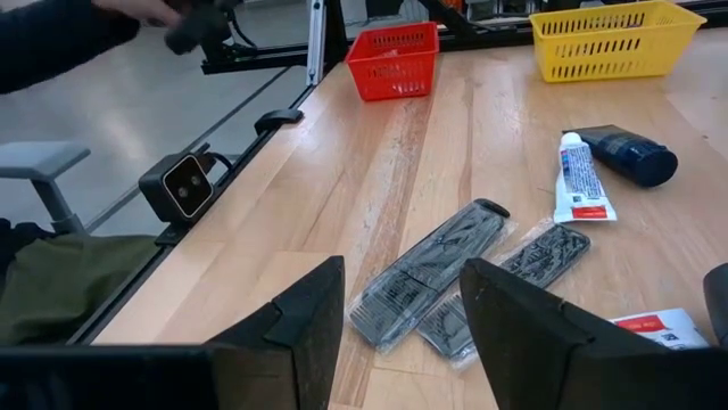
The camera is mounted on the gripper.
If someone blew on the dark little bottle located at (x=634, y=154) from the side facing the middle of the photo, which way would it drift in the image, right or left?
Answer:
right
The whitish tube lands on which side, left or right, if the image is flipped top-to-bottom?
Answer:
right
